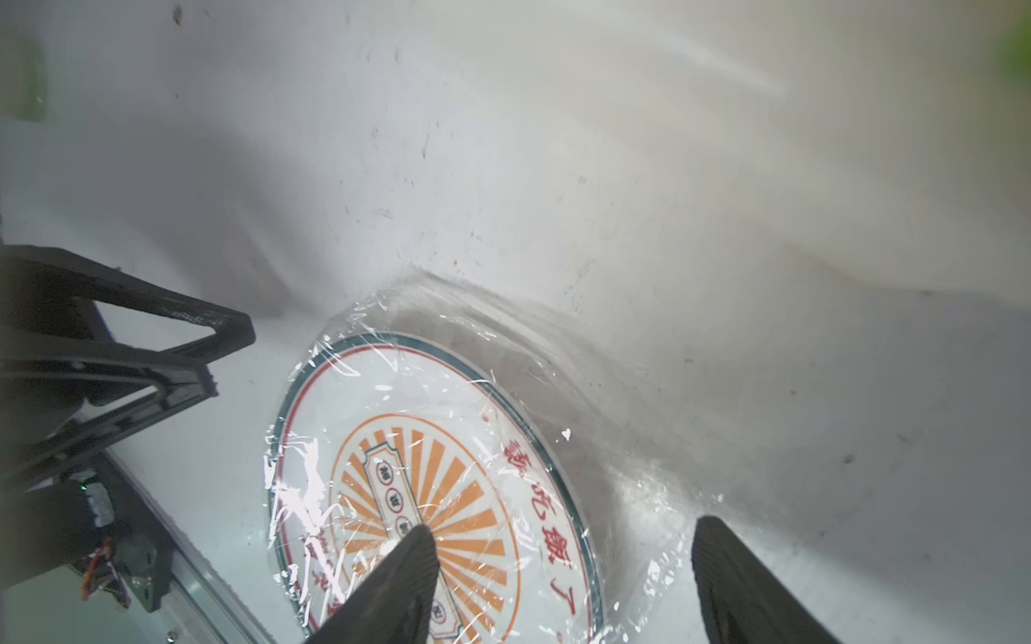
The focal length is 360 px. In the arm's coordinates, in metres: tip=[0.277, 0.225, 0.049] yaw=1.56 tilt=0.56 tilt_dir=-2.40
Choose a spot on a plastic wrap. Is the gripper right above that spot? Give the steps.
Plastic wrap: pixel (643, 484)
Going straight down, the gripper lands at: (566, 470)
Error right in the image ≈ 0.026 m
Error up in the image ≈ -0.003 m
Image right, in the arm's axes = (cos(yaw), sin(yaw)) = (cos(1.56), sin(1.56)) = (0.011, 1.000)
Image up, in the arm's axes = (-sin(yaw), cos(yaw)) = (-1.000, 0.011)
Move = error right * image right + error up * image up = 0.026 * (0.011, 1.000) + (-0.003) * (-1.000, 0.011) = (0.003, 0.026) m
Goal = tip + move = (0.277, 0.225) + (0.003, 0.026) = (0.280, 0.251) m
Distance to move = sqrt(0.003^2 + 0.026^2) = 0.026 m
Lined up (within 0.02 m)? 0.026 >= 0.02, so no
